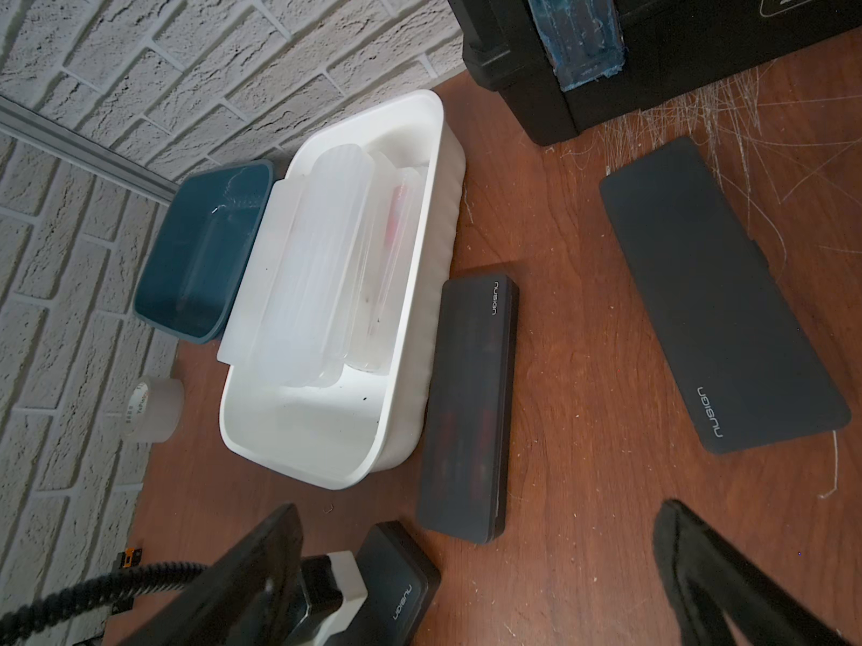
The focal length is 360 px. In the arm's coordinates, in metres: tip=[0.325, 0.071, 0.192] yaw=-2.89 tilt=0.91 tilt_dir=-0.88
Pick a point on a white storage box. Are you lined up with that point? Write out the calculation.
White storage box: pixel (295, 458)
Spot straight below the gripper: (613, 481)
Error right in the picture ≈ -0.268 m
Error up in the picture ≈ 0.011 m
Picture right, in the arm's axes = (cos(yaw), sin(yaw)) = (cos(-2.89), sin(-2.89)) = (-0.969, -0.249)
Picture up, in the arm's axes = (-sin(yaw), cos(yaw)) = (0.249, -0.969)
Move = error right × picture right + error up × picture up = -0.268 × (-0.969, -0.249) + 0.011 × (0.249, -0.969) = (0.262, 0.056) m
Target = tip + move = (0.325, 0.071) + (0.262, 0.056) = (0.587, 0.127) m
Length of the move = √(0.262² + 0.056²) = 0.268 m
Lined up (within 0.02 m)? 0.268 ≥ 0.02, so no
